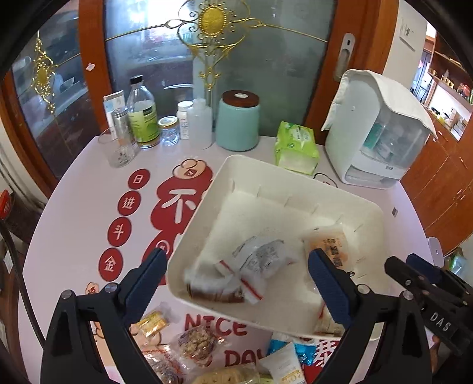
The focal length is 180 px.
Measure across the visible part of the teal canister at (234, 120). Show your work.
Actual size ≈ 10.2 cm
Opposite edges: (216, 120), (259, 122)
Apparent size = sqrt((259 - 216)^2 + (122 - 120)^2) = 43 px
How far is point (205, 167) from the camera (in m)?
0.414
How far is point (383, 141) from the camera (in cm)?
32.2
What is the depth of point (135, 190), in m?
0.355
